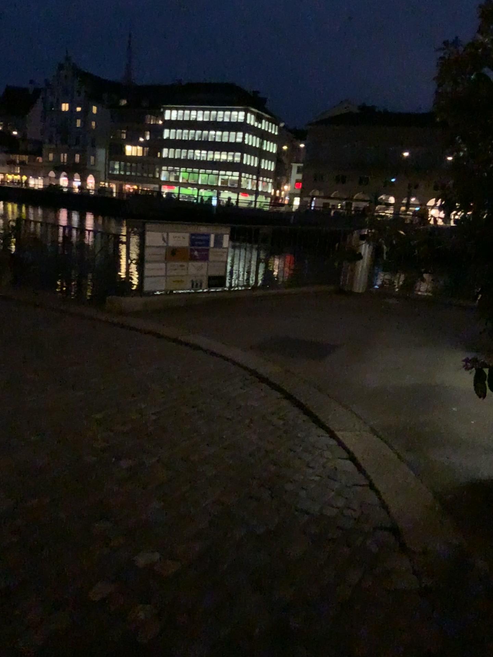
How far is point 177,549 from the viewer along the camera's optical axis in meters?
2.18

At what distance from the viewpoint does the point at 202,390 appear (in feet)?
14.3

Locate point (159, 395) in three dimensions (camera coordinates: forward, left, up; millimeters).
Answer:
(4102, 650, -557)

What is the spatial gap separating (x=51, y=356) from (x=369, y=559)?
3534 millimetres

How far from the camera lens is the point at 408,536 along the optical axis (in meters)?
2.44

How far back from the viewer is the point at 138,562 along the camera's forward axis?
2.06 metres

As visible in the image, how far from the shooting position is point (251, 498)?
2.68 metres

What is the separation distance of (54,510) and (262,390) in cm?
234

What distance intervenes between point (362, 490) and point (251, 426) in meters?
0.99

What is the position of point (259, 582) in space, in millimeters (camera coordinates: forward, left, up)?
(2031, -51, -974)

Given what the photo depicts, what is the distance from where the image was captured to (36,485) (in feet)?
8.43

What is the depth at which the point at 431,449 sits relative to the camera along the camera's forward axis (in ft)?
11.3

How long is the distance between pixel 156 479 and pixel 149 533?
0.51 meters

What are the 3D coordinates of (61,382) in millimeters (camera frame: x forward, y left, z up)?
(4168, 1406, -467)

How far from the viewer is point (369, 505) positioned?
270cm

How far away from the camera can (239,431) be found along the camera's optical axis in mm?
3543

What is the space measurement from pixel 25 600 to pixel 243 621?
2.39 feet
